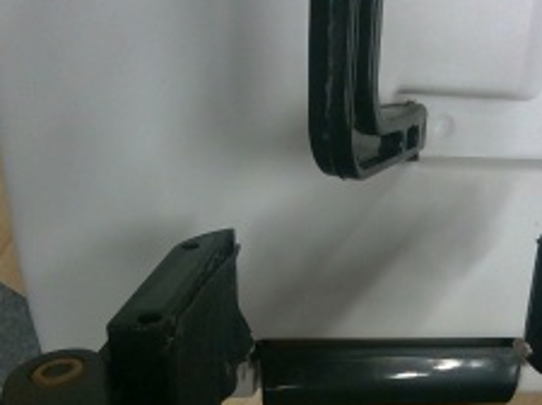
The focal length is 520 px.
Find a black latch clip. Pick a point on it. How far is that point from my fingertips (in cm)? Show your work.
Where the fingertips would meet: pixel (382, 288), depth ≈ 11.4 cm
Black latch clip: pixel (386, 372), depth ≈ 13.3 cm
Ahead = object depth − fingertip depth = 13.3 − 11.4 = 1.9 cm
Right of the fingertips ≈ 0.3 cm
Down from the fingertips ≈ 2.3 cm
Total distance = √(ahead² + right² + down²) = √(1.9² + 0.3² + 2.3²) = 3.0 cm
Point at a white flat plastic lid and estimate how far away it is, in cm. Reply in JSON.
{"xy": [165, 119], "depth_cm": 11.1}
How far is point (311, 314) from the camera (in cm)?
13.0
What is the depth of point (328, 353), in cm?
13.1
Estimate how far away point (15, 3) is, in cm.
10.1
